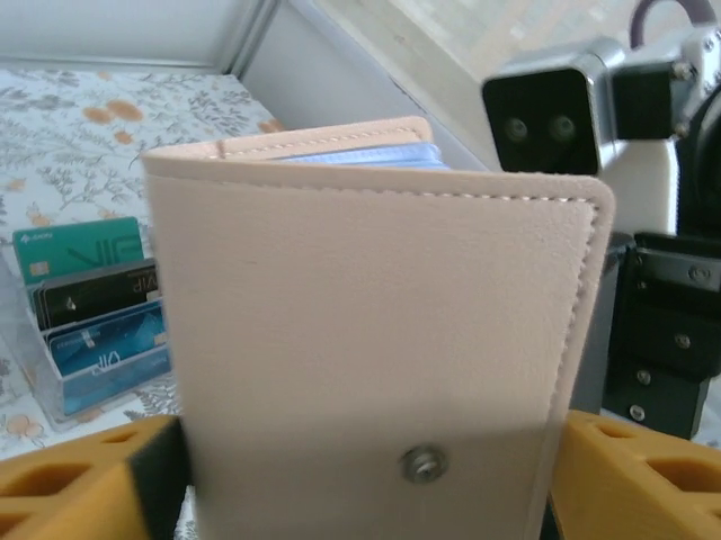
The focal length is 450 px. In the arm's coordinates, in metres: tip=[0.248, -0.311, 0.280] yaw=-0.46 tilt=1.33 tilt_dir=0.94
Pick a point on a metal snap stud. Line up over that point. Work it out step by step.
Metal snap stud: at (425, 461)
Going straight down, the gripper lands at: (364, 435)
Error right in the picture ≈ 0.004 m
Error up in the picture ≈ -0.009 m
Picture right, in the arm's axes = (cos(yaw), sin(yaw)) = (cos(-0.46), sin(-0.46)) = (0.896, -0.444)
Picture up, in the arm's axes = (-sin(yaw), cos(yaw)) = (0.444, 0.896)
Move = error right * picture right + error up * picture up = 0.004 * (0.896, -0.444) + (-0.009) * (0.444, 0.896) = (0.000, -0.010) m
New position = tip + move = (0.248, -0.311) + (0.000, -0.010) = (0.248, -0.321) m
Length of the move = sqrt(0.000^2 + (-0.010)^2) = 0.010 m
Lined up to begin with (within 0.02 m)? 0.010 < 0.02, so yes
